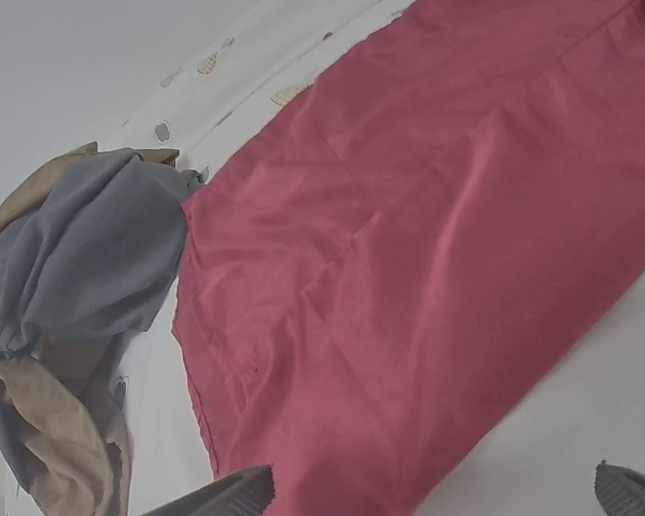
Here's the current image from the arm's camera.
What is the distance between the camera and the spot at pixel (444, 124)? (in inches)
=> about 7.8in
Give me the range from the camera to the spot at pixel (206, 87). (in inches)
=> about 22.5in
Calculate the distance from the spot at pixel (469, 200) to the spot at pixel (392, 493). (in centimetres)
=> about 12.9cm
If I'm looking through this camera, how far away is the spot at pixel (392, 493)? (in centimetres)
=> about 10.0cm
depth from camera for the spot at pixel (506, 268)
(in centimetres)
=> about 11.8cm
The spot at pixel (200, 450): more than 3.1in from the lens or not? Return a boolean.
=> true
